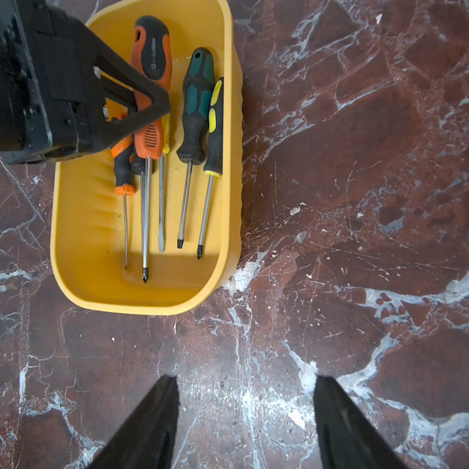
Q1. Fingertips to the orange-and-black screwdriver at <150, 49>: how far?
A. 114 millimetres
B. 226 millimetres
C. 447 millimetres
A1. B

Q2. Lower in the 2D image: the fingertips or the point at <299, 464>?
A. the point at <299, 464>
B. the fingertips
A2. A

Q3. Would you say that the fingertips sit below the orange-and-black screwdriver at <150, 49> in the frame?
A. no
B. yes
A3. B

